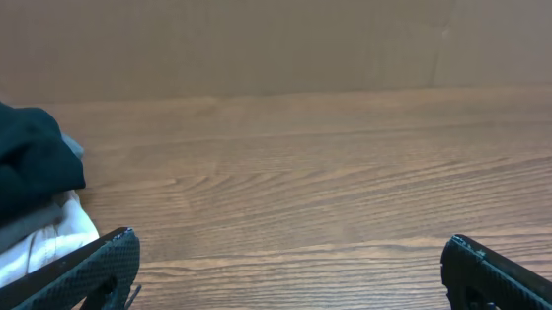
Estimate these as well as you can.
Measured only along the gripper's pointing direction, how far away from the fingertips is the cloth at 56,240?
Still 133 millimeters.
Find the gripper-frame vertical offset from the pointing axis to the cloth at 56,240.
Move the gripper 131 millimeters down.
